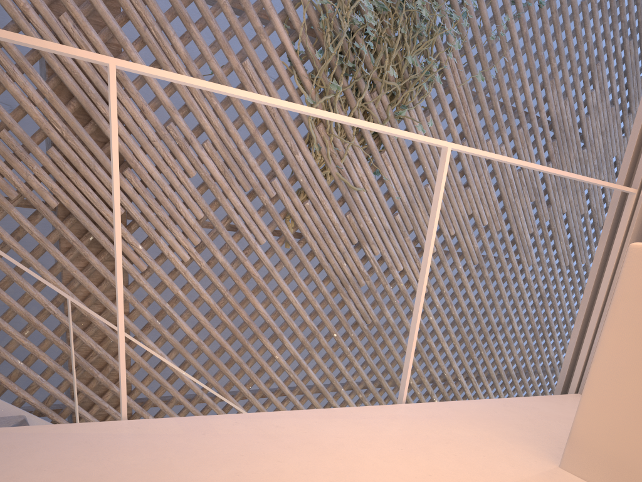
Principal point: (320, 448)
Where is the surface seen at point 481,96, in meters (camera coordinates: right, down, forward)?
(0.82, -1.80, 2.64)

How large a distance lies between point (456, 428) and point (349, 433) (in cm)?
23

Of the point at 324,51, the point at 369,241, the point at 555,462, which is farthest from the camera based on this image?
the point at 369,241

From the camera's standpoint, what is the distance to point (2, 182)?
1692 millimetres

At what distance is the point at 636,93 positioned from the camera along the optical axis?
10.8ft

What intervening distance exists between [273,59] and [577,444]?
2.02m

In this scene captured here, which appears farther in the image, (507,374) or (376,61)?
(507,374)

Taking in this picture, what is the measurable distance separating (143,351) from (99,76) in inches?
80.2

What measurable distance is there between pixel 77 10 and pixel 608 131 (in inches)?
124

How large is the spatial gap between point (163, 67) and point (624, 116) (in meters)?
3.04

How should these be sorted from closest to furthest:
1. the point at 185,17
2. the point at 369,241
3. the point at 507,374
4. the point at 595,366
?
the point at 595,366, the point at 185,17, the point at 369,241, the point at 507,374

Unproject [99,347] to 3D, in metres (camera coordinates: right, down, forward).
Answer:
(-0.88, -0.40, 2.06)

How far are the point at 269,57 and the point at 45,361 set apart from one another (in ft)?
4.82

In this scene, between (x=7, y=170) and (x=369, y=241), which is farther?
(x=369, y=241)

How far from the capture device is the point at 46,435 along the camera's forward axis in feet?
2.43

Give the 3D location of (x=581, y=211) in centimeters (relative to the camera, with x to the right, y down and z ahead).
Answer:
(174, -158, 345)

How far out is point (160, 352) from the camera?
7.22ft

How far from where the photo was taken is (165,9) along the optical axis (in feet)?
9.69

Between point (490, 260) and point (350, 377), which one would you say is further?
point (490, 260)

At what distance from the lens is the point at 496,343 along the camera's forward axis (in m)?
5.21

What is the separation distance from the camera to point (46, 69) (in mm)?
1719

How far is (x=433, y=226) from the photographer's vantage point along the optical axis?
3.19 feet

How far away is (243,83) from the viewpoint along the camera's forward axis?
1.99 m
